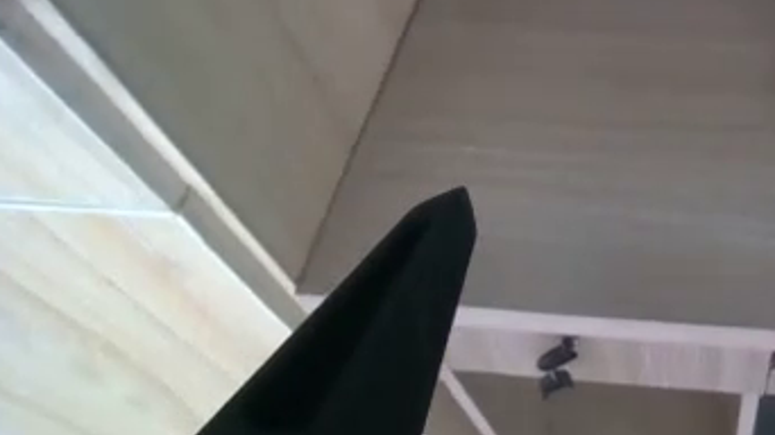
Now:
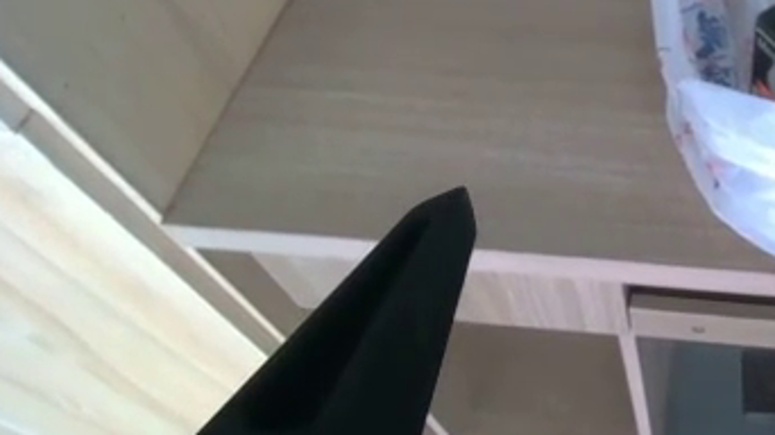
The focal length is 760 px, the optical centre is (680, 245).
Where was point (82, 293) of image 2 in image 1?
[195, 359]
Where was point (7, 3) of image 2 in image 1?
[174, 77]
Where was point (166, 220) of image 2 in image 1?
[299, 290]
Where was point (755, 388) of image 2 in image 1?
out of view
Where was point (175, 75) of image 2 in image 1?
[307, 135]
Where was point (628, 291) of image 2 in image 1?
out of view
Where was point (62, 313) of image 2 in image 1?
[167, 377]
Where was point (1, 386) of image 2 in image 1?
out of view
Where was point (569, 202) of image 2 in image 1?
[726, 267]
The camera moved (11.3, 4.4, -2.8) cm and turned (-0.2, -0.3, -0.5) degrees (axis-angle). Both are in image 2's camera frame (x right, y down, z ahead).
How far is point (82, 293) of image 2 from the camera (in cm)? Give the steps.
In image 1: (195, 359)
Lens distortion: small
Without the rotation = (195, 359) rotated by (0.2, 0.3, 0.5) degrees = (200, 352)
Parallax in x = 200 - 82 = 118 px
Pixels from centre = 200 - 680 = -480 px
Depth = (focal length * move right - pixels from centre * move ahead) / parallax = (760 * 11.3 - (-480) * (-2.8)) / 118 = (8588 - 1344) / 118 = 7244 / 118 = 61.4 cm
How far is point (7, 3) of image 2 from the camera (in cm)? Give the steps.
In image 1: (174, 77)
Lens distortion: small
Without the rotation = (174, 77) rotated by (0.2, 0.3, 0.5) degrees = (181, 70)
Parallax in x = 181 - 7 = 174 px
Pixels from centre = 181 - 680 = -499 px
Depth = (focal length * move right - pixels from centre * move ahead) / parallax = (760 * 11.3 - (-499) * (-2.8)) / 174 = (8588 - 1397.2) / 174 = 7190.8 / 174 = 41.3 cm
